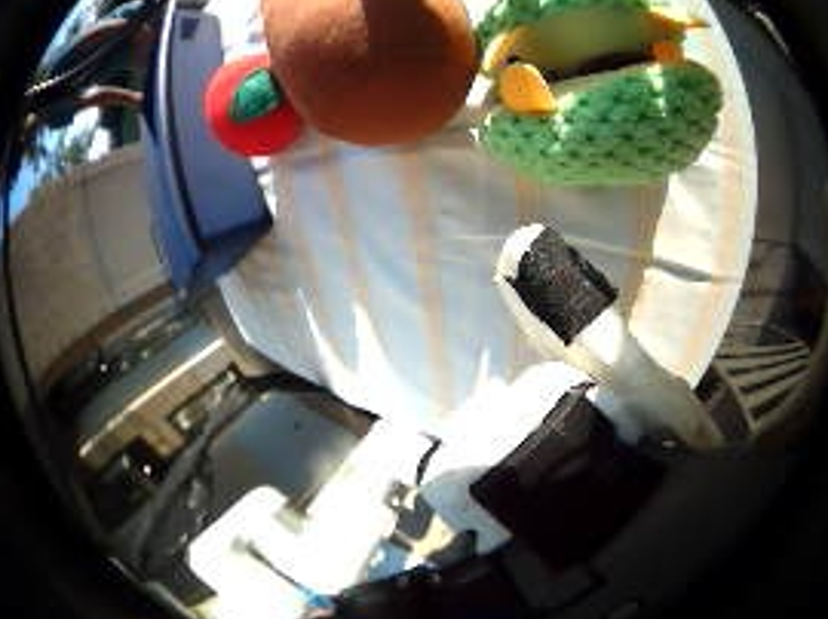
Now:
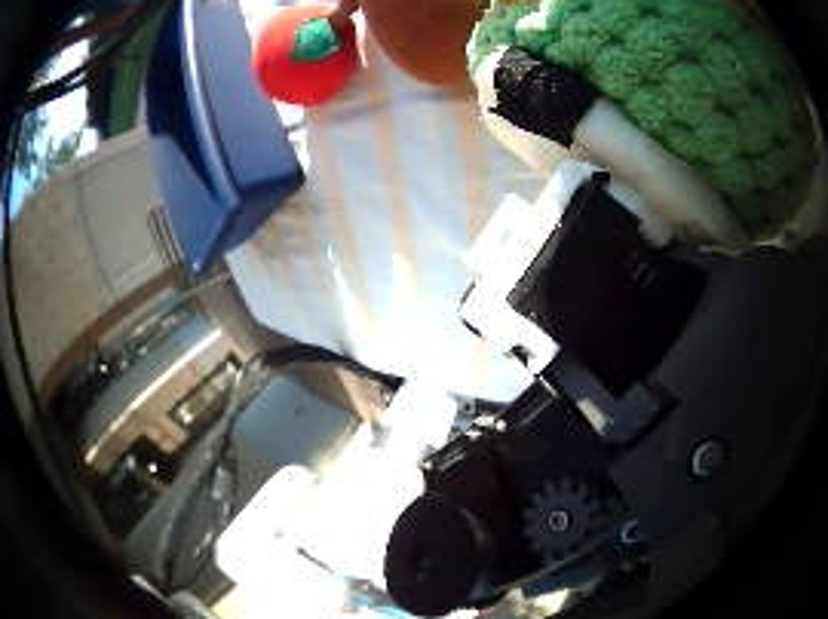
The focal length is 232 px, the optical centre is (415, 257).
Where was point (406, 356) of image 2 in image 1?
[375, 396]
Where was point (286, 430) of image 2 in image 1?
[282, 443]
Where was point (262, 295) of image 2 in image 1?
[247, 321]
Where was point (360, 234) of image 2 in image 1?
[323, 280]
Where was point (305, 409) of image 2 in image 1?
[303, 422]
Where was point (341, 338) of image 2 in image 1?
[318, 369]
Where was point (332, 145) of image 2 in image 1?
[294, 192]
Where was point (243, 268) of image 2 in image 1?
[230, 293]
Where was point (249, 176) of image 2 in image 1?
[212, 226]
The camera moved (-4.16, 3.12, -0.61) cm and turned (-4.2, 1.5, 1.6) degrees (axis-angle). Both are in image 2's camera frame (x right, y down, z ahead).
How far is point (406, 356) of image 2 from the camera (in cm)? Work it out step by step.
In image 1: (375, 396)
Lens distortion: too large to triangulate
Estimated depth ≈ 28.0 cm
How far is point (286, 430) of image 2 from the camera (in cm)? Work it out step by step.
In image 1: (282, 443)
Lens distortion: too large to triangulate
Estimated depth ≈ 274.0 cm
